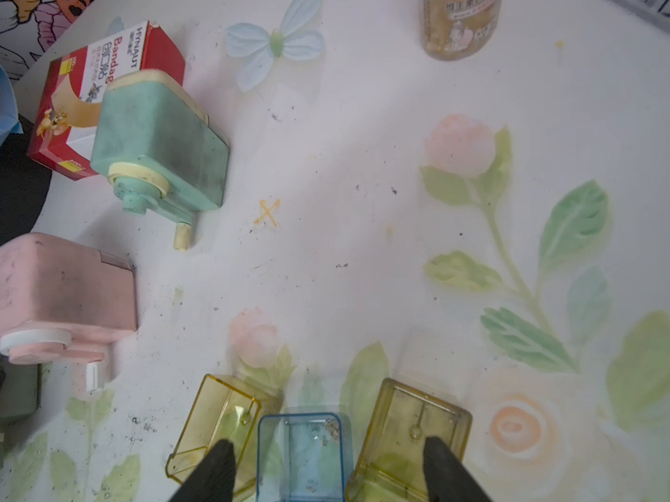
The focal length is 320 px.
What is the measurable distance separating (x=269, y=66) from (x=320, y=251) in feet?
0.554

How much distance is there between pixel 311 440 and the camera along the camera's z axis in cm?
18.6

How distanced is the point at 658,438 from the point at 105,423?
348 mm

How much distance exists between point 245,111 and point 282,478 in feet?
0.865

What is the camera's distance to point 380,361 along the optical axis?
190mm

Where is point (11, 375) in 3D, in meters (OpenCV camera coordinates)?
(-0.268, 0.096, 0.246)

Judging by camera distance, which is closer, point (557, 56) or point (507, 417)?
point (507, 417)

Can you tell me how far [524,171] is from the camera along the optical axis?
197 millimetres

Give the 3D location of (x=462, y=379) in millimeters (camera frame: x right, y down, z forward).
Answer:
(71, 68, 175)

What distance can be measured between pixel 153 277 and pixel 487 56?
29.6 centimetres

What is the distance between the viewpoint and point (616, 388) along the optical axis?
0.513 feet

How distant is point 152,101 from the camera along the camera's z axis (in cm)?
19.8

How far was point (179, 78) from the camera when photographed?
0.308 metres

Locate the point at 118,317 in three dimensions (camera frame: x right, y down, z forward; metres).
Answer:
(-0.168, 0.048, 0.236)

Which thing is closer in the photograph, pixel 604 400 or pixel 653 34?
pixel 604 400

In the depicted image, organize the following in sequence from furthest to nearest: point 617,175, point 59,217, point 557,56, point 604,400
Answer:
point 59,217 → point 557,56 → point 617,175 → point 604,400

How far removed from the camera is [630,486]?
145mm

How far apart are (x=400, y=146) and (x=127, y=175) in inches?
7.08

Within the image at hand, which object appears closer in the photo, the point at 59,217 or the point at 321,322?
the point at 321,322

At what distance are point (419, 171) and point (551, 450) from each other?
164 mm

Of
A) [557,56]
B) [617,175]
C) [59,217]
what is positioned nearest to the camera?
[617,175]

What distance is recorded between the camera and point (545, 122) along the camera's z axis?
202mm

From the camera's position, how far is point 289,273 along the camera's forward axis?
0.736 feet
